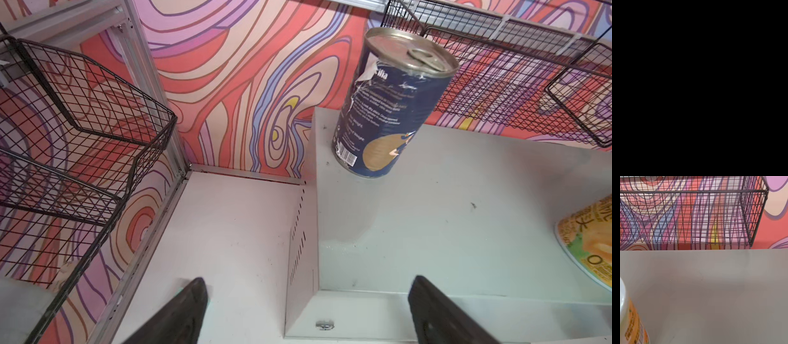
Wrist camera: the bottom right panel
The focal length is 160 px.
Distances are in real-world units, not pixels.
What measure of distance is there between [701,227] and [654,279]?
271mm

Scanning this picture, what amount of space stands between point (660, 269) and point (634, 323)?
13.2cm

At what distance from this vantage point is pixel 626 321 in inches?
4.07

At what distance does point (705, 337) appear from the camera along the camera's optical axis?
0.561ft

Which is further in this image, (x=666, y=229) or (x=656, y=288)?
(x=666, y=229)

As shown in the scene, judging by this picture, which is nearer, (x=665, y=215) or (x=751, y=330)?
(x=751, y=330)

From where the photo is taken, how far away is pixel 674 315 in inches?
7.44

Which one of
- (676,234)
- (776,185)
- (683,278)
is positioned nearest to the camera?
(683,278)

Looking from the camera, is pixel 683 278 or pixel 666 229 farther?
pixel 666 229

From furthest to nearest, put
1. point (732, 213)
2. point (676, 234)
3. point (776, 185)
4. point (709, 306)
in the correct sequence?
point (676, 234), point (732, 213), point (776, 185), point (709, 306)

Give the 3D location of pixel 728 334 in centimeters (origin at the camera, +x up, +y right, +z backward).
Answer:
(-7.7, 2.6, -17.5)

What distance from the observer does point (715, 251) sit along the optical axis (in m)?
0.28

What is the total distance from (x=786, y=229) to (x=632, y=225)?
44.5 cm

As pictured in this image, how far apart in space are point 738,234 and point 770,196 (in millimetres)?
117

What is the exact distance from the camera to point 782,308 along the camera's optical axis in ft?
0.66

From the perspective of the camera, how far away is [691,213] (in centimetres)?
44.3

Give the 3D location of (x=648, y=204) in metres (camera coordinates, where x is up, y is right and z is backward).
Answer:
(0.144, -0.158, -0.429)

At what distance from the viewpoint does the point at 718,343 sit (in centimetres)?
16.7

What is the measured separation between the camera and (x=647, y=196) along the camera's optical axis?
1.360ft

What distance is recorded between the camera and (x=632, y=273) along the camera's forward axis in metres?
0.24

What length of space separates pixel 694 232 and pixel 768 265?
27.4 cm

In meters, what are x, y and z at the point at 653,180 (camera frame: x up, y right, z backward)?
(0.188, -0.131, -0.391)

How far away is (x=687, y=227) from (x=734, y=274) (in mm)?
272
